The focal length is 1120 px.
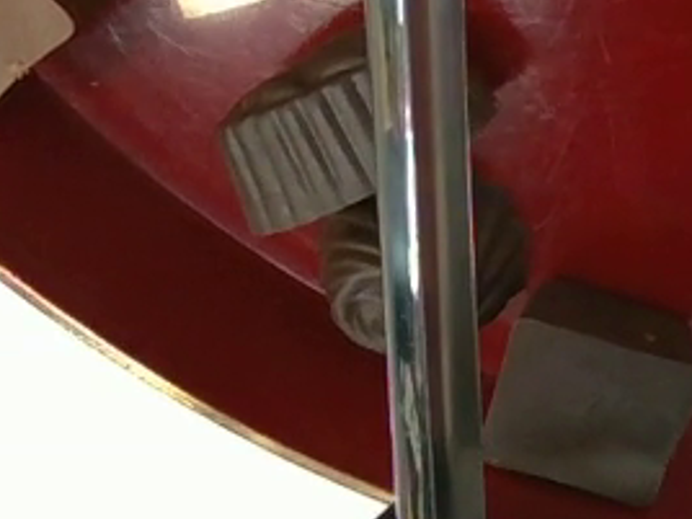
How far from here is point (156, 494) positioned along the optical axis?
0.709 ft

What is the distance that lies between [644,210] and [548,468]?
4.0 cm

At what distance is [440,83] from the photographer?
0.297ft

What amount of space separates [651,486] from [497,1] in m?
0.07

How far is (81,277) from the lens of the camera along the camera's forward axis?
164 mm

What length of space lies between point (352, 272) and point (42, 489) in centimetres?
10.0

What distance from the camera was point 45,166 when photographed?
0.549 feet

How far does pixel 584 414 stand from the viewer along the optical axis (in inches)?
5.97

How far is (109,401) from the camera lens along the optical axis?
0.678 ft

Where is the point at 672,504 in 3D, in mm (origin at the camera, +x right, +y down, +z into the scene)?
(48, 36, 159)

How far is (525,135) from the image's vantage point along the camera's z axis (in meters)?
0.15

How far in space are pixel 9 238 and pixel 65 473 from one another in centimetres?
7.2

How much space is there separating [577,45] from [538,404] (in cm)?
4.9

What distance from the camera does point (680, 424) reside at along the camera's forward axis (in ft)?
0.48

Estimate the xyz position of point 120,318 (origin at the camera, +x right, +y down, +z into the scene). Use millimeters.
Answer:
(-29, 8, 163)

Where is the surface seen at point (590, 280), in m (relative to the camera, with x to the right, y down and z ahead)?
(0.035, 0.003, 0.160)

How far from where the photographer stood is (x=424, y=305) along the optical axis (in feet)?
0.31

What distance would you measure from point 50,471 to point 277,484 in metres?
0.04
